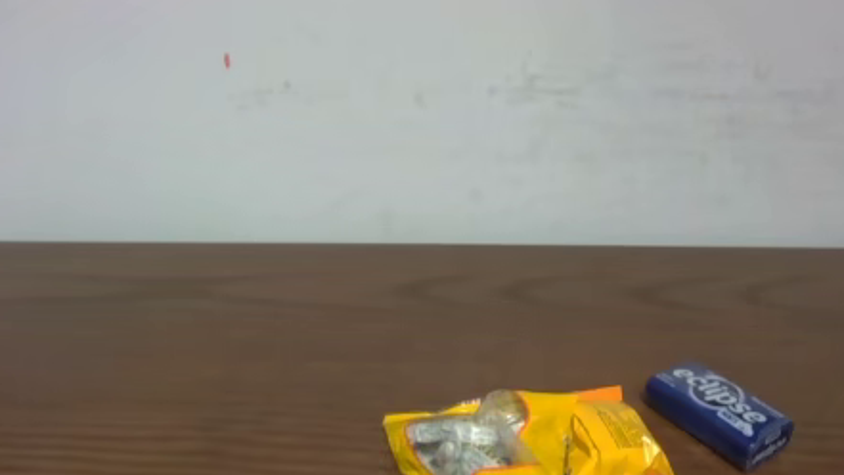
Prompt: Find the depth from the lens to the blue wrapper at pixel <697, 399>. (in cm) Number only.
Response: 35.9

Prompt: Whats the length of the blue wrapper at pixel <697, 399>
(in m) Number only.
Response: 0.076

